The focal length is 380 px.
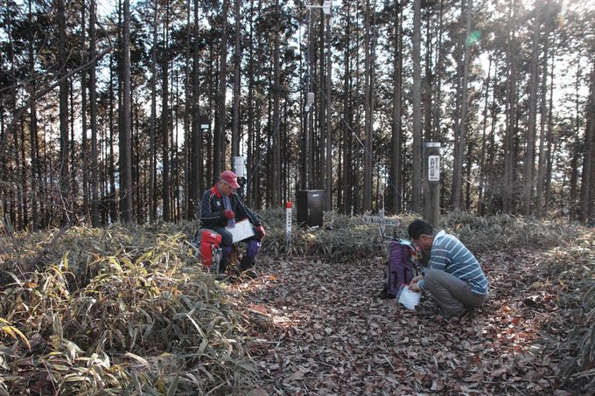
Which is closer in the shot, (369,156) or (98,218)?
(98,218)

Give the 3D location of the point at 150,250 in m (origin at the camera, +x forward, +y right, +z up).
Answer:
(3.88, -1.51, -0.54)

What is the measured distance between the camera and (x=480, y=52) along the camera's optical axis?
17.5 metres

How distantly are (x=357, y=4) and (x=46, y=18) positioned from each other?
18013 millimetres

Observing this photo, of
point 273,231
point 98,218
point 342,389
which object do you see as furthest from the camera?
point 98,218

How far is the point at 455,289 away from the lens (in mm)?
3738

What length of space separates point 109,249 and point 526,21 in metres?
18.2

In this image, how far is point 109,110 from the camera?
830 inches

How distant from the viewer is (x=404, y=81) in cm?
2005

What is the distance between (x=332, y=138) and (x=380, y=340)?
80.8 ft

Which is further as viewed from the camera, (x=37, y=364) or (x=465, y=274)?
(x=465, y=274)

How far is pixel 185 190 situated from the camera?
704 inches

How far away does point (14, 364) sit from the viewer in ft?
7.14

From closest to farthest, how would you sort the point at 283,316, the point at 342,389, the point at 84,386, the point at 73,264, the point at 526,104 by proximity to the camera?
the point at 84,386
the point at 342,389
the point at 73,264
the point at 283,316
the point at 526,104

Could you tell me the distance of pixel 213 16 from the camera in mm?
17219

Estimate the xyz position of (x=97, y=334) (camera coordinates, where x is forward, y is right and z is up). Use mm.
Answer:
(2682, -1424, -972)

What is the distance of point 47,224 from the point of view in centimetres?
577

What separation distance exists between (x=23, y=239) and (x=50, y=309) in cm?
140

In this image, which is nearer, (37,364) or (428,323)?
(37,364)

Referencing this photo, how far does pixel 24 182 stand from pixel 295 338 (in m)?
3.63

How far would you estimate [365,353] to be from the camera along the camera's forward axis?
3.29m

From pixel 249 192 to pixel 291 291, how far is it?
18381 millimetres

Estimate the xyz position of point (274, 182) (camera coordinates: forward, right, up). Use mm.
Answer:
(17750, -1093, 742)
